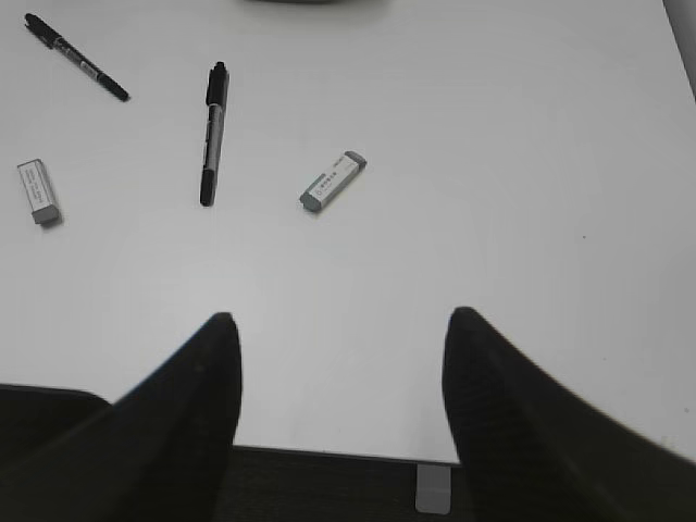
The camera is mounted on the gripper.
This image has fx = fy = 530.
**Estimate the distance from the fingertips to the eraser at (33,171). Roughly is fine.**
Roughly 14 inches

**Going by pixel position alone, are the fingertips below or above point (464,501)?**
Above

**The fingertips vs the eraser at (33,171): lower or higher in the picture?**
Lower

